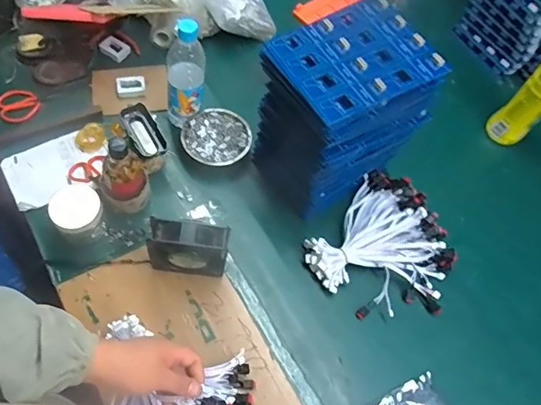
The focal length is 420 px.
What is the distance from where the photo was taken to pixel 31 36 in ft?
2.744

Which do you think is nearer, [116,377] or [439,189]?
[116,377]

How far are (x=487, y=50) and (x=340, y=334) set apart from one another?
2.264 feet

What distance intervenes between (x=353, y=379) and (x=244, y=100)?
0.669 meters

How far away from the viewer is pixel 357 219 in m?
0.755

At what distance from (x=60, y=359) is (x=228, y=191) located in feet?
1.591

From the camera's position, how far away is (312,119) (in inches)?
23.14

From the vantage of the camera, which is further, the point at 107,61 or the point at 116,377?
the point at 107,61

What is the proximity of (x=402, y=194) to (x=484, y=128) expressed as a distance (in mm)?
290

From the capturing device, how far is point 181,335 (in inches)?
24.58

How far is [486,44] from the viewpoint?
1.000 m

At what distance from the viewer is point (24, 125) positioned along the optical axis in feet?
2.547

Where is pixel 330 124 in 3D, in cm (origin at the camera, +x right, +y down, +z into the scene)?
(7.0, -9.7, 56.9)

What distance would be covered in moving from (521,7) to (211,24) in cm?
58.1

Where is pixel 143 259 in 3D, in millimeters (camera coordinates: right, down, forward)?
(-217, 97, 683)

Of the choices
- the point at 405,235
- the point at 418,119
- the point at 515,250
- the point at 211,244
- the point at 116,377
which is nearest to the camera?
the point at 116,377

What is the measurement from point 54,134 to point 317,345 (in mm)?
625

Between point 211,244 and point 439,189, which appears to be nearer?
point 211,244

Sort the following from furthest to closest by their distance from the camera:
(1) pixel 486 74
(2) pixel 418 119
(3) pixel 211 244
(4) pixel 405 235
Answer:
(1) pixel 486 74
(4) pixel 405 235
(2) pixel 418 119
(3) pixel 211 244

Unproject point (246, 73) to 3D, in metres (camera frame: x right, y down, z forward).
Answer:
(-0.065, -0.296, 1.015)

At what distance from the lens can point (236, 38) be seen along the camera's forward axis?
970 millimetres

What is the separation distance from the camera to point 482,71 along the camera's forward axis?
3.336 ft

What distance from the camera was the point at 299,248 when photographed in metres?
0.749
